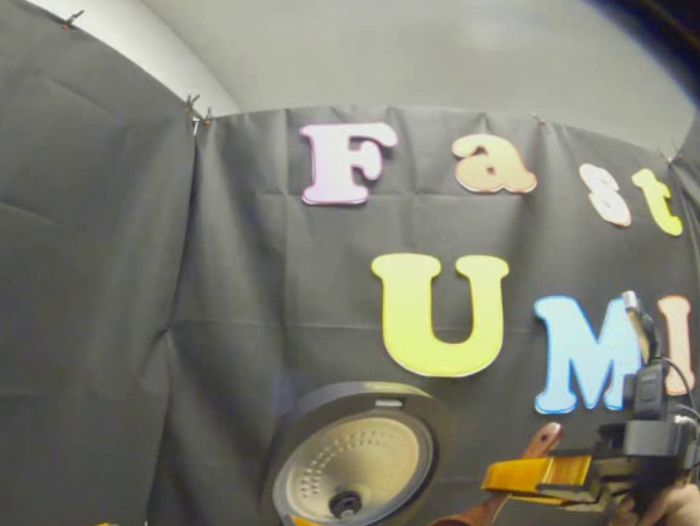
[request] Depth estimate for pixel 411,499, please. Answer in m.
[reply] About 0.453 m from the camera.
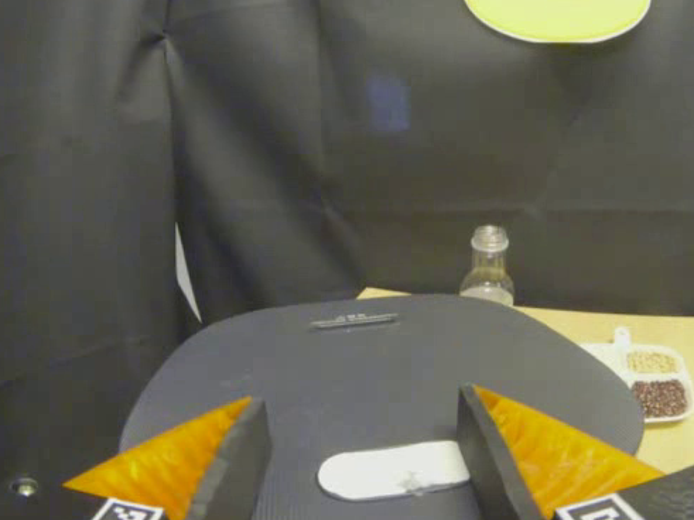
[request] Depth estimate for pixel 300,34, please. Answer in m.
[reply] About 0.669 m from the camera.
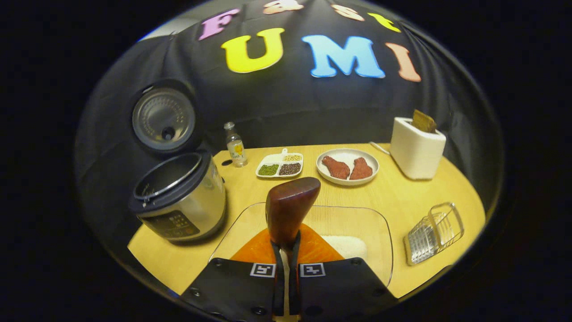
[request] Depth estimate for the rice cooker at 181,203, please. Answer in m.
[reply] About 0.177 m from the camera.
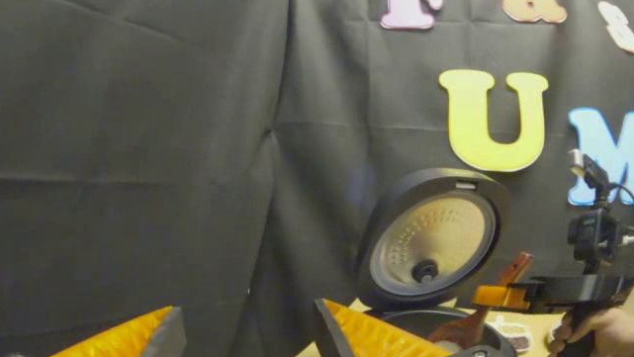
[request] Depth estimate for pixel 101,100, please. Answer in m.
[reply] About 0.516 m from the camera.
